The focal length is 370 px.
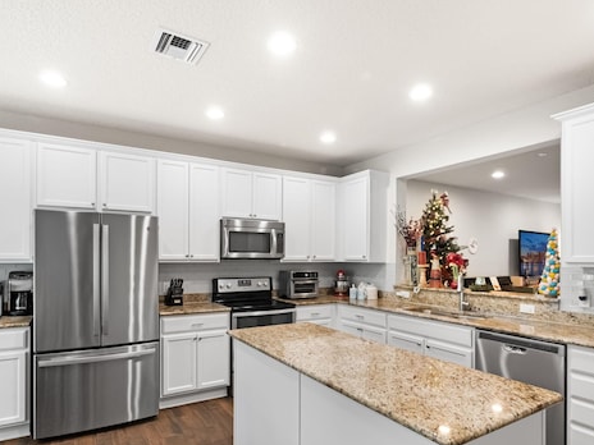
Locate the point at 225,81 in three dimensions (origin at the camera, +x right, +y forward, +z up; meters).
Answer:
(-0.53, 2.85, 1.04)

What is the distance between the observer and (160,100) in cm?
317

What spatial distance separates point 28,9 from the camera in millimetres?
2014

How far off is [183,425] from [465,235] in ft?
19.1

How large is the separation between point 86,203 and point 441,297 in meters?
3.69

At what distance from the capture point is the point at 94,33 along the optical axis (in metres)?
2.24

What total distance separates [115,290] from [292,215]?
224 centimetres

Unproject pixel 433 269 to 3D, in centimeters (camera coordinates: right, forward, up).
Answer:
(156, 429, -55)

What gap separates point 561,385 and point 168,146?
162 inches

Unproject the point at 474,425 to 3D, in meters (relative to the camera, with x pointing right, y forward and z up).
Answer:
(0.53, 1.07, -0.61)

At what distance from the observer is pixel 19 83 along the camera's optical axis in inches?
112

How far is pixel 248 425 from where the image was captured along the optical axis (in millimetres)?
2213

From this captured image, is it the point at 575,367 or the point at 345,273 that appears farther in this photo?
the point at 345,273

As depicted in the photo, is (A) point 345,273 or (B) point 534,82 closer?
(B) point 534,82

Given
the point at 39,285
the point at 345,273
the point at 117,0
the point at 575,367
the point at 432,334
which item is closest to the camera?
the point at 117,0

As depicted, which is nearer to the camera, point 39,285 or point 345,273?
point 39,285

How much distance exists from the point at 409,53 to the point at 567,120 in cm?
130

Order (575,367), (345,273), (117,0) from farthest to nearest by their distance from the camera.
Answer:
1. (345,273)
2. (575,367)
3. (117,0)

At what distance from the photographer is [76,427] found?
2.78 m

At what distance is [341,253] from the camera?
4889 mm

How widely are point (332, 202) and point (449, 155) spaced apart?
1.55 meters

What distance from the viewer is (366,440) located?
1340 mm

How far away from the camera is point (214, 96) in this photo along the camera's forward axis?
3118 mm
